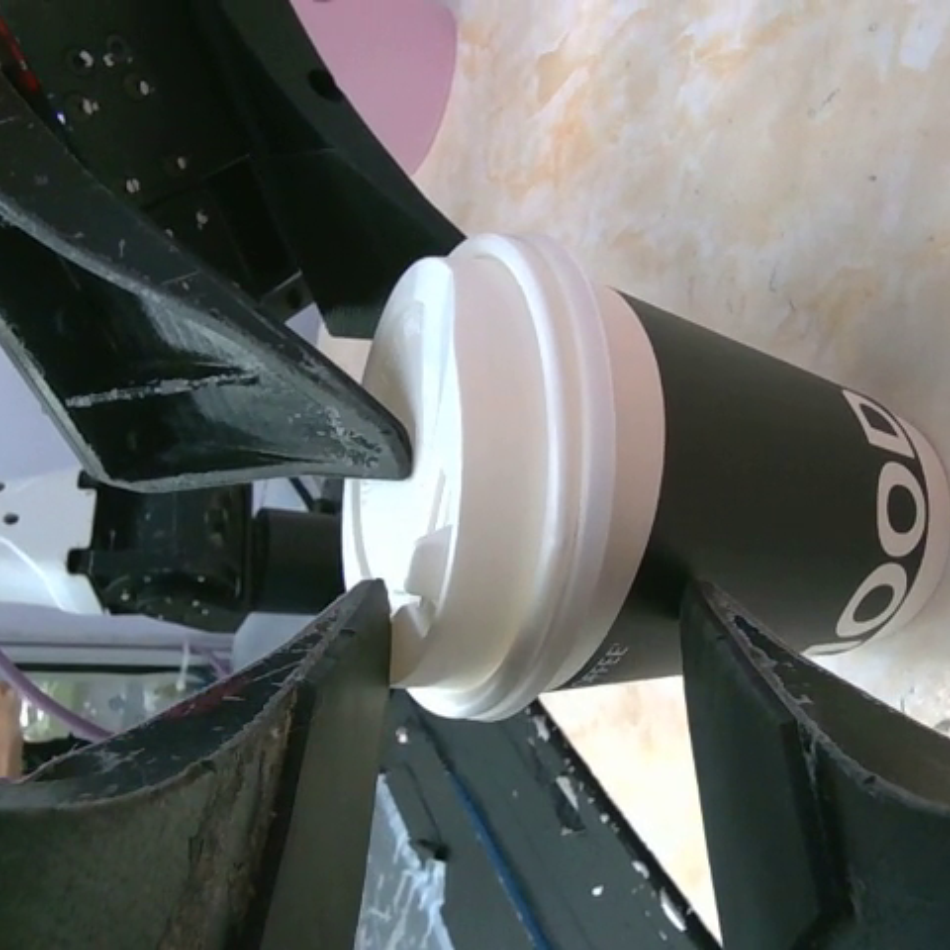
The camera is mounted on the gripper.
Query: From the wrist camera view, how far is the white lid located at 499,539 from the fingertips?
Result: roughly 24 mm
